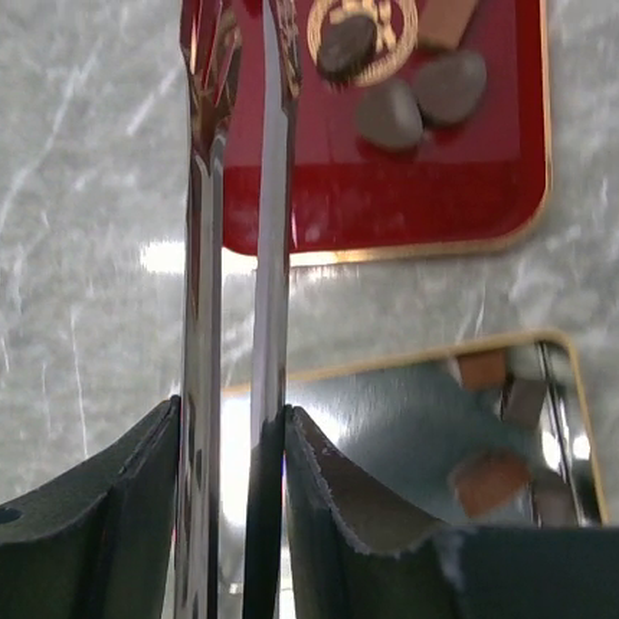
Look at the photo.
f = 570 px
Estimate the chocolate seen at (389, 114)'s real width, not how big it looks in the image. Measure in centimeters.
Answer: Something like 2.8 centimeters.
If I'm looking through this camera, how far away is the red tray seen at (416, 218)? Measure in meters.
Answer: Roughly 0.284 meters.
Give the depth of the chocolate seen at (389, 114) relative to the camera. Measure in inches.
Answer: Looks like 10.4 inches.
